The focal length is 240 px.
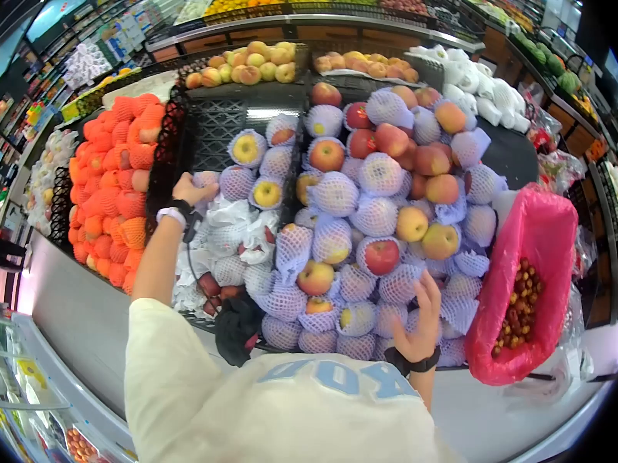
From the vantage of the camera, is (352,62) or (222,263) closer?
(222,263)

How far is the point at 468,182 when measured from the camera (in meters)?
0.404

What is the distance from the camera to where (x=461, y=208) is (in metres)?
0.414

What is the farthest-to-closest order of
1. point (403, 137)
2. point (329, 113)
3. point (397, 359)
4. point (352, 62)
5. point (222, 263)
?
point (352, 62) > point (222, 263) > point (329, 113) > point (403, 137) > point (397, 359)

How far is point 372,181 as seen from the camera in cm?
41.3

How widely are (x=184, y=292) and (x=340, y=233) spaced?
0.427m

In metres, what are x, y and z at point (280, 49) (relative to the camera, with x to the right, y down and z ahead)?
(-0.077, -0.570, 0.580)

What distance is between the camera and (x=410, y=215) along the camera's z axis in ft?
1.392

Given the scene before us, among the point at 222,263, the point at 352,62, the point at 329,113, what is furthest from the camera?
the point at 352,62

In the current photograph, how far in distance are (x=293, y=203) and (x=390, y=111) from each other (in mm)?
283

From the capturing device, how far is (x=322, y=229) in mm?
438

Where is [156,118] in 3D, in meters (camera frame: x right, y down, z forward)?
(-0.389, -0.289, 0.466)

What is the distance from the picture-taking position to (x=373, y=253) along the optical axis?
41.7 cm

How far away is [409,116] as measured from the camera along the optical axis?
41.1cm

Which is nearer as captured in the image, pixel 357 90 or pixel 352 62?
pixel 357 90

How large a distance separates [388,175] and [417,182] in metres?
0.118

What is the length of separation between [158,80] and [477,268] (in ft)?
4.749

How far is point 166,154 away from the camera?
0.552m

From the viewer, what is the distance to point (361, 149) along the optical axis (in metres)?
0.482

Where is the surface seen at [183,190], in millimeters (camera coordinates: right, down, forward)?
(-270, -86, 453)

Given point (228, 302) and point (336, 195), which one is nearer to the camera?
point (336, 195)

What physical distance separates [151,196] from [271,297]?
1.356 feet

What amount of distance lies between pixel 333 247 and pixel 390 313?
18.6 centimetres
